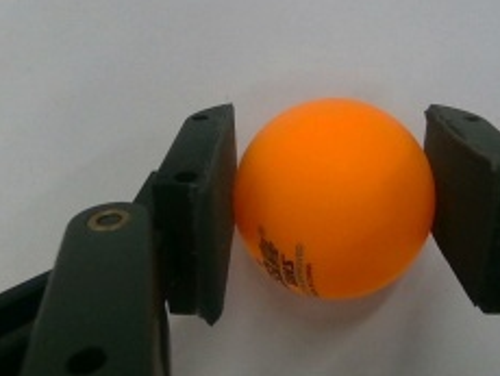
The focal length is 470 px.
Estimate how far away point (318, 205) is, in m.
0.084
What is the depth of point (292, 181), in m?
0.085
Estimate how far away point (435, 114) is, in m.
0.099
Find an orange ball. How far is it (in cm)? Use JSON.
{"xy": [333, 194], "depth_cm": 8.3}
